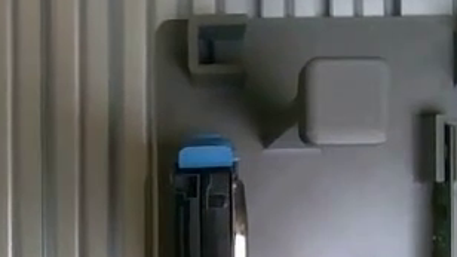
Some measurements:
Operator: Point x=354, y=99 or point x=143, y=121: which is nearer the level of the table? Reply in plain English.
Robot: It's point x=143, y=121.
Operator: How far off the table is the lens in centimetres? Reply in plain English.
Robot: It's 33.7 centimeters up.
